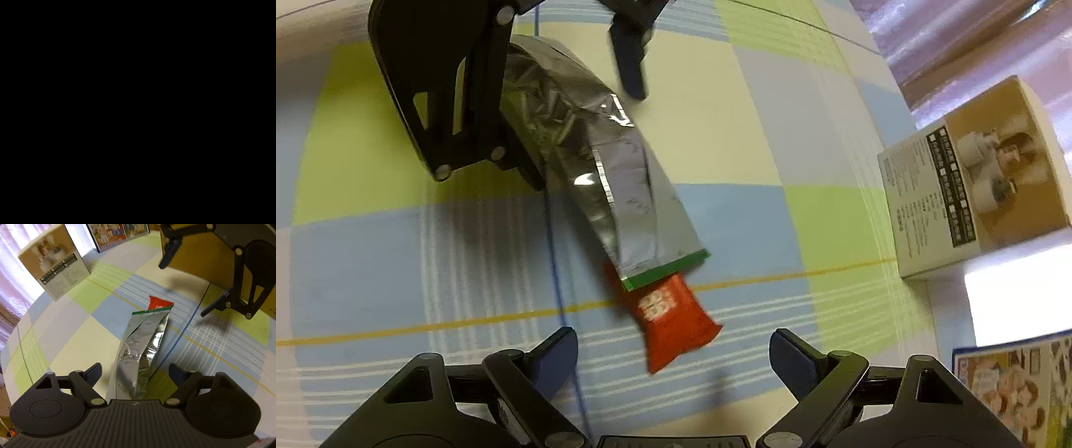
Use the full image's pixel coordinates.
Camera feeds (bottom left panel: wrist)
For the open brown cardboard box at [198, 255] versus the checked tablecloth at [68, 331], the deeper object is the checked tablecloth.
Going straight from the open brown cardboard box at [198, 255] to pixel [118, 271] covers 19.5 cm.
The z-distance from the camera to pixel [155, 381] is 17.5 cm.
From the camera's viewpoint, the farther of pixel [118, 271] and the blue printed carton at [119, 234] is the blue printed carton at [119, 234].
Taking pixel [202, 346] as the reference, pixel [200, 295] is farther away by 4.1 cm.
From the camera's viewpoint, the closer of pixel [94, 399] and pixel [207, 351] is pixel [94, 399].
The checked tablecloth at [68, 331] lies at a distance from the blue printed carton at [119, 234] of about 36.4 cm.
